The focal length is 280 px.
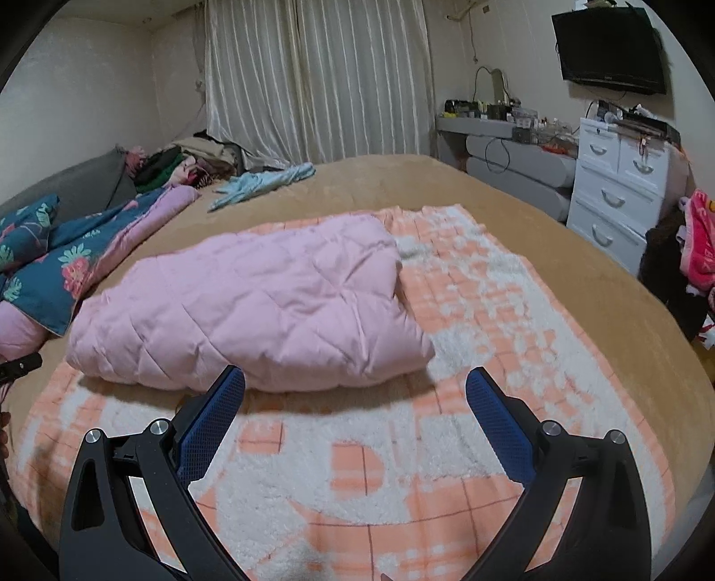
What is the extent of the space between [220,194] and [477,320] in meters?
1.450

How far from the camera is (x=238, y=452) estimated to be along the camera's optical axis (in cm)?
21.6

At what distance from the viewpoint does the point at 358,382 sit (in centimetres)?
24.5

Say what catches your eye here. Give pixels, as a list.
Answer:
- television (607, 45)

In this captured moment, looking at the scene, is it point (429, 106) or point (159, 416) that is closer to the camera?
point (159, 416)

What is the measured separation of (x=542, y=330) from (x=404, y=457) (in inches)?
9.12

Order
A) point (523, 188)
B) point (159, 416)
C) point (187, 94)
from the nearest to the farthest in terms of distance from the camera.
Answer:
point (159, 416) < point (523, 188) < point (187, 94)

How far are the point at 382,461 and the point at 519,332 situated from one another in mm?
221

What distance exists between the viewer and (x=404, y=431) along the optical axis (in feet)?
0.736

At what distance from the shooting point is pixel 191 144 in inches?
70.76

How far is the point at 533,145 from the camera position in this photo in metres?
1.275

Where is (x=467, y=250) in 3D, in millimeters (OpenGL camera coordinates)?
(203, 78, -465)

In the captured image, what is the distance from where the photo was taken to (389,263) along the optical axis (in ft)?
1.005

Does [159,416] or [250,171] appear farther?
[250,171]

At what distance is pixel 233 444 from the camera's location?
0.223 metres

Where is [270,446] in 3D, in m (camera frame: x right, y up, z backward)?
(-0.081, -0.146, -0.224)

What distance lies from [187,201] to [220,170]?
0.987m

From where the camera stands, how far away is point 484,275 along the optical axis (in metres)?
0.398
